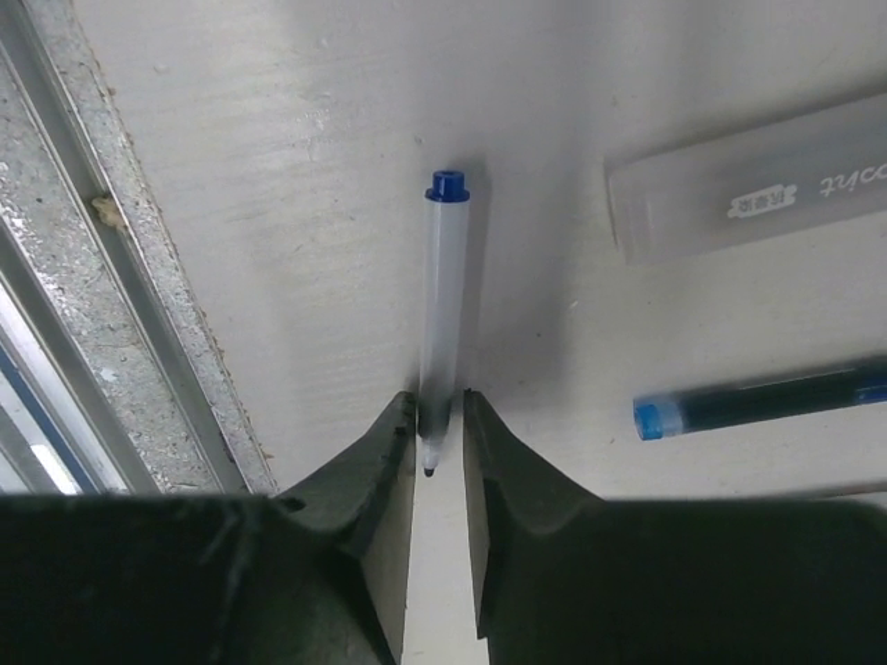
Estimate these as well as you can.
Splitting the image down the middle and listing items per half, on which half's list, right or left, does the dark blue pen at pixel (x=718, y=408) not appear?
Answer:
left
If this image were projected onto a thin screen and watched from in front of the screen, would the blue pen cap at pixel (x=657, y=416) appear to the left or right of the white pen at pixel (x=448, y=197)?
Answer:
right
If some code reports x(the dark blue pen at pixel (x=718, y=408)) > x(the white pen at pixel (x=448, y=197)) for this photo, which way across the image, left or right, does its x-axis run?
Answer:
right
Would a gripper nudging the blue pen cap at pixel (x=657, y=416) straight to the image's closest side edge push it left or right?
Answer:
right
